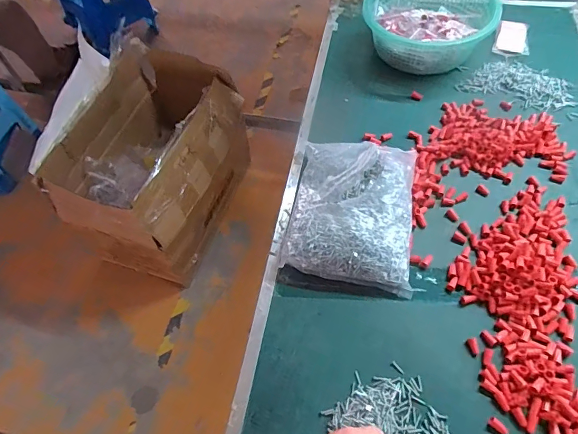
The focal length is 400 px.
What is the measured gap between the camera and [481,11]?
0.87 metres

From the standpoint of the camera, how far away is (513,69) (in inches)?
33.46

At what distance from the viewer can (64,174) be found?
4.106 ft

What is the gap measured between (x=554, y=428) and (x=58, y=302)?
1458 mm

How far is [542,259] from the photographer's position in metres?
0.62

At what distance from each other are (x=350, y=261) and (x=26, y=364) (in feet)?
3.99

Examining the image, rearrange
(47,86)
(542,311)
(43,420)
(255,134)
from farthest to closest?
(47,86) → (255,134) → (43,420) → (542,311)

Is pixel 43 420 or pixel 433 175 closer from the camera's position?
pixel 433 175

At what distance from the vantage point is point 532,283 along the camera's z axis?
0.59 meters

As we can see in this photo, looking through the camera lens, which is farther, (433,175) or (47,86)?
(47,86)

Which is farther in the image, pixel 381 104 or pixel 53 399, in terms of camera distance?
pixel 53 399

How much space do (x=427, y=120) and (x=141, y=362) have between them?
1148mm

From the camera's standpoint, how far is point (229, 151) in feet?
4.61

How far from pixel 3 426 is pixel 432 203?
139.4cm

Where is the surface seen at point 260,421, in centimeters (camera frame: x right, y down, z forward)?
(-3.8, 27.4, 53.4)

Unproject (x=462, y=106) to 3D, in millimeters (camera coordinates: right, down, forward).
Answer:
(351, -223, 808)

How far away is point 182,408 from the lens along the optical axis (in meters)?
1.26

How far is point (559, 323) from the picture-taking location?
1.882ft

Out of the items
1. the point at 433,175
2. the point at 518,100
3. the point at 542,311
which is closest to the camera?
the point at 542,311

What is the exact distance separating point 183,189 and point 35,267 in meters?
0.92

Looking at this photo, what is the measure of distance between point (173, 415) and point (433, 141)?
111.1 centimetres

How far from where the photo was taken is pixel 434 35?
32.77 inches

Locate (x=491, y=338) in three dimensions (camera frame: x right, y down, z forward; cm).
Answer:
(28.8, 17.2, 56.7)
